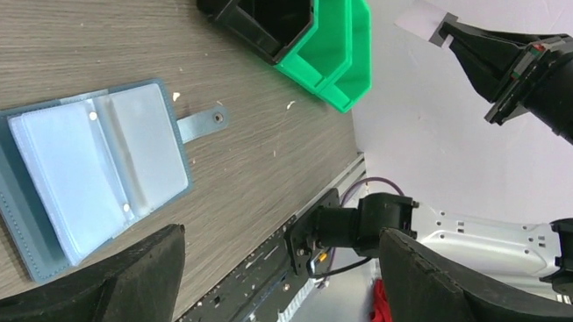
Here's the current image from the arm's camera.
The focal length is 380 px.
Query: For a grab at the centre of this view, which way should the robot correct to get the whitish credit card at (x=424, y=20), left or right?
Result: right
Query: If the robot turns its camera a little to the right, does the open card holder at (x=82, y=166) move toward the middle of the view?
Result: no
